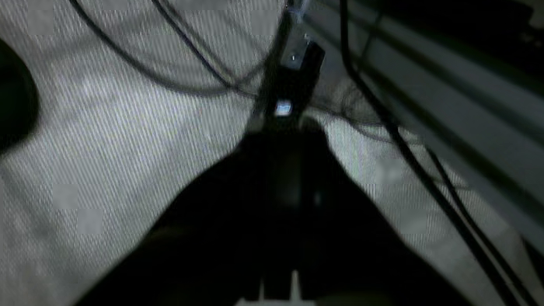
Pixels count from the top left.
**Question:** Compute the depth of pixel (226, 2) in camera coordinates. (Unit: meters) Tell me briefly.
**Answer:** Somewhere near 0.637 m.

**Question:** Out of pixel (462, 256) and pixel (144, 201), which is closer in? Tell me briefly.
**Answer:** Should be pixel (144, 201).

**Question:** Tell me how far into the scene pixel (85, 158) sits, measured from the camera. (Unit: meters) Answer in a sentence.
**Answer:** It's 0.732 m away.

